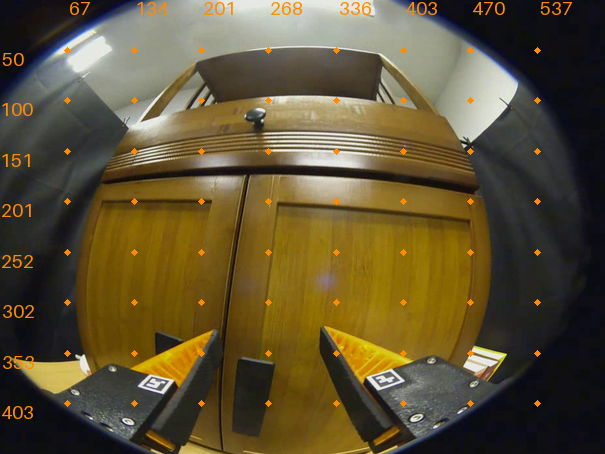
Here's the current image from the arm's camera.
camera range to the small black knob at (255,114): 235 millimeters
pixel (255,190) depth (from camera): 219 millimeters
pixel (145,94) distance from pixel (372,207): 2804 millimeters
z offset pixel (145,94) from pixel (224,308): 1228 millimeters
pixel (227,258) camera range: 207 millimeters
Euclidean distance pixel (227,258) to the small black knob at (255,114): 211 millimeters
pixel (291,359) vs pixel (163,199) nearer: pixel (291,359)
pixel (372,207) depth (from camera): 204 millimeters
